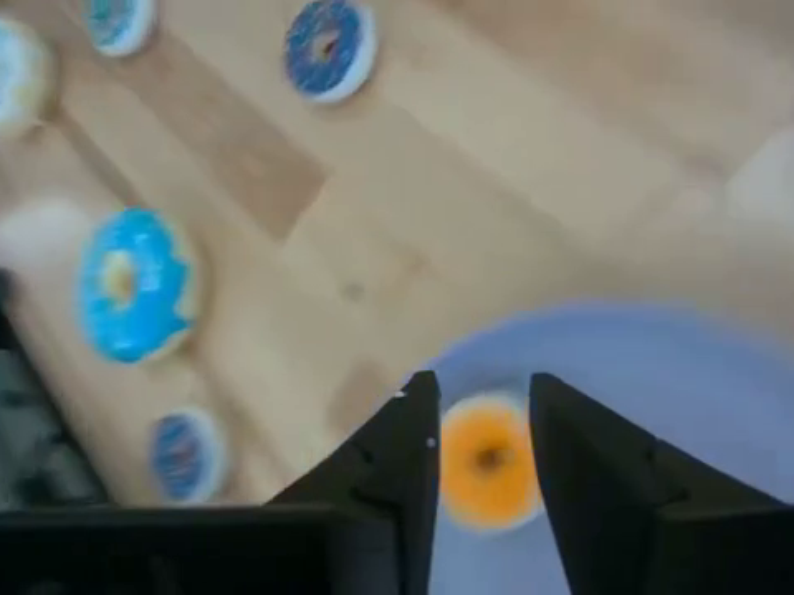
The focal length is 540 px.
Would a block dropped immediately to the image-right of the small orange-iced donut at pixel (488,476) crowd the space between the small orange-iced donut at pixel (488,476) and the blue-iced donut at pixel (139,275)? no
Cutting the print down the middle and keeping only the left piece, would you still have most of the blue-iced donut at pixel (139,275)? yes
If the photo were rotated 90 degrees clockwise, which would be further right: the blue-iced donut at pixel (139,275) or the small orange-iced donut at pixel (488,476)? the blue-iced donut
